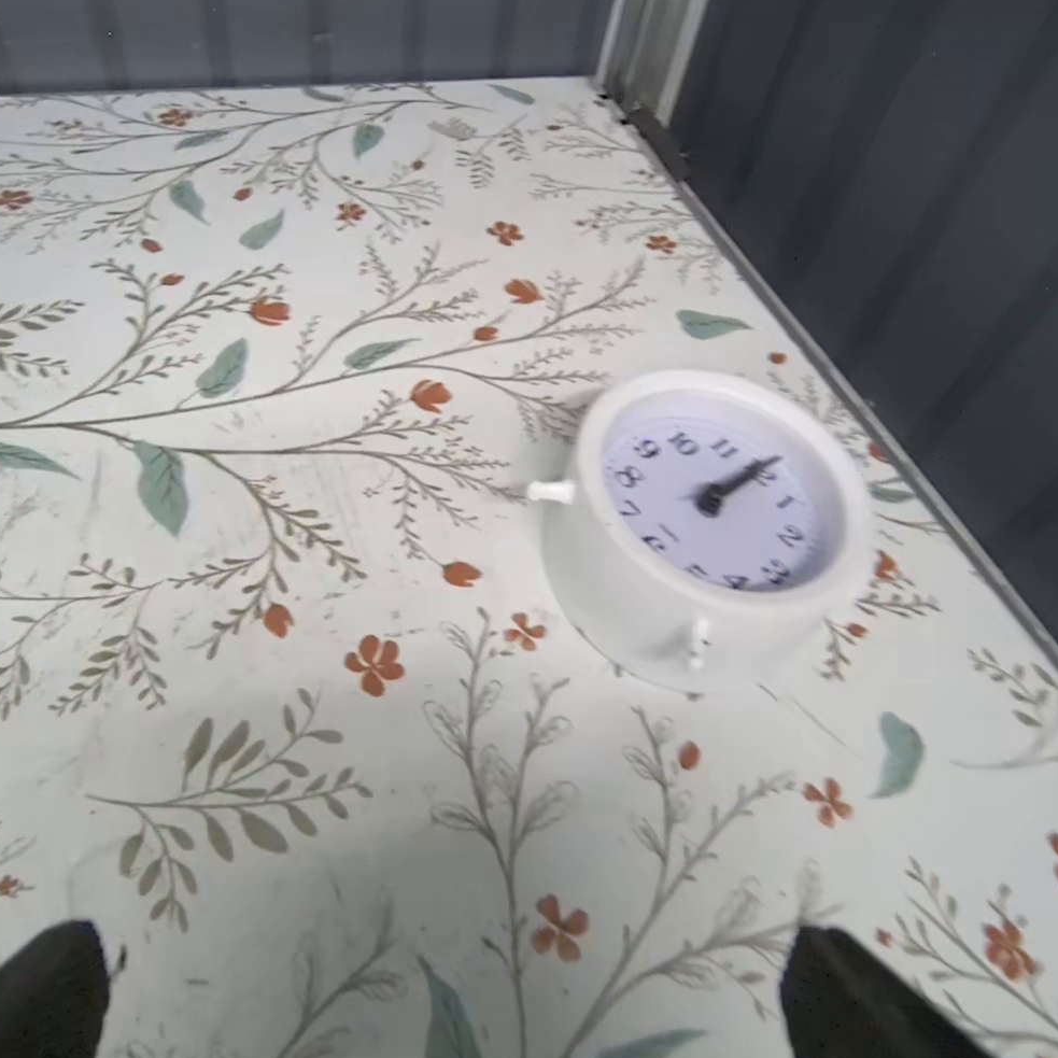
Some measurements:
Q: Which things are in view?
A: Clock, floral-patterned surface, dark ribbed panels, gripper tips
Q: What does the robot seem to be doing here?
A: Possibly reaching for the clock
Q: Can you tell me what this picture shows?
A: A round white clock sits on a pale surface with a floral print, with dark ribbed panels behind it and two dark gripper tips at the bottom edge.
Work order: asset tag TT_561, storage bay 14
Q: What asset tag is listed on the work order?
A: The asset tag listed is TT_561.
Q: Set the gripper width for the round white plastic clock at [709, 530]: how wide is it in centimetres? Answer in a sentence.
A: I'd say 8.4 centimetres.
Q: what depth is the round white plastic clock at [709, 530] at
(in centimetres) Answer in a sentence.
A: The depth is 20.6 centimetres.
